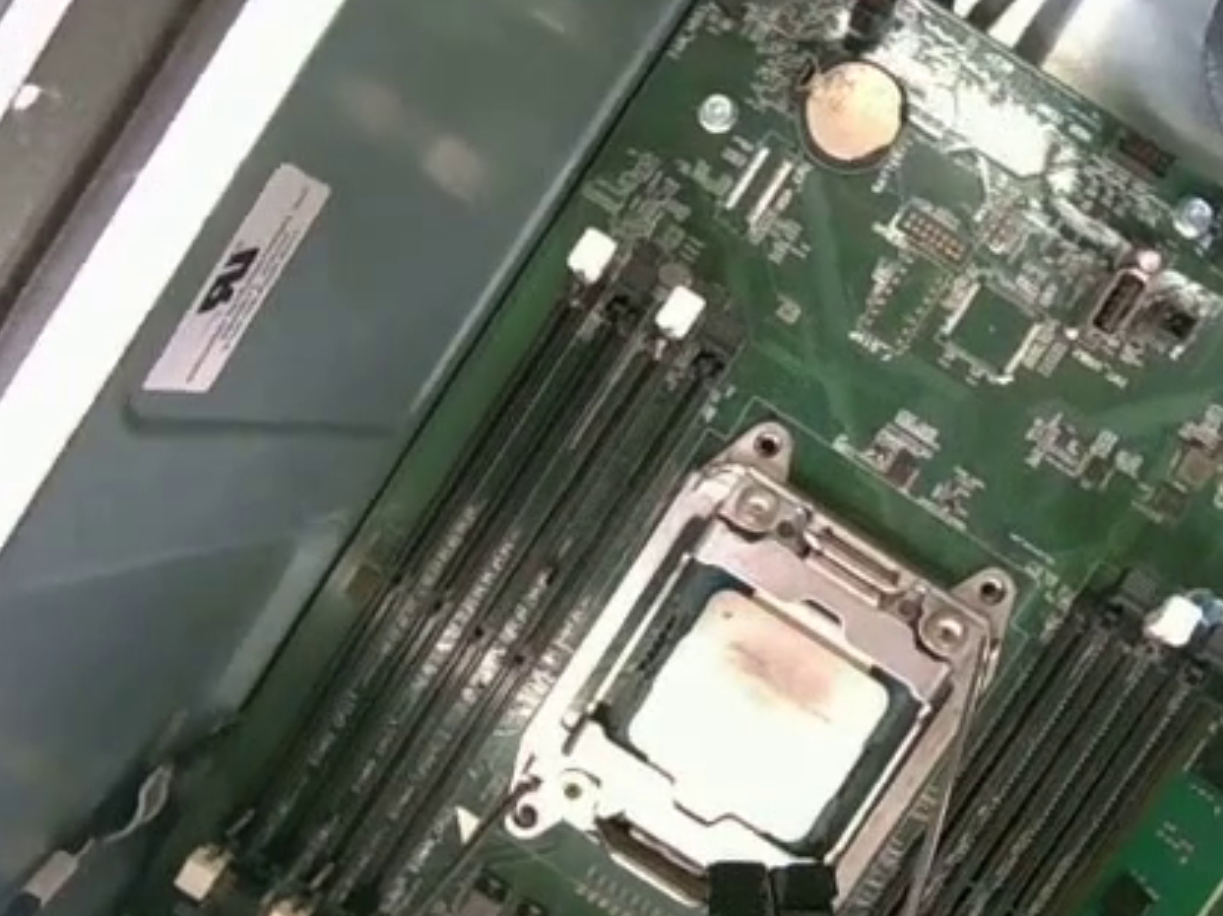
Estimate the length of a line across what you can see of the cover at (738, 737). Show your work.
Real size: about 8.3 cm
Endpoints: (647, 883), (865, 538)
Size in the image = sqrt((865 - 647)^2 + (883 - 538)^2) = 408 px
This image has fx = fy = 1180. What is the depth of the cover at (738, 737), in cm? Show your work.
Distance from the camera = focal length * real size / size in the image = 1180 * 8.3 / 408 = 24.0 cm
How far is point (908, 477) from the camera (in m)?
0.24
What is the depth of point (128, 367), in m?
0.10
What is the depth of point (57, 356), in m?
0.10
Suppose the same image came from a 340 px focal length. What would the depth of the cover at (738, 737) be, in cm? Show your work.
Distance from the camera = focal length * real size / size in the image = 340 * 8.3 / 408 = 6.9 cm
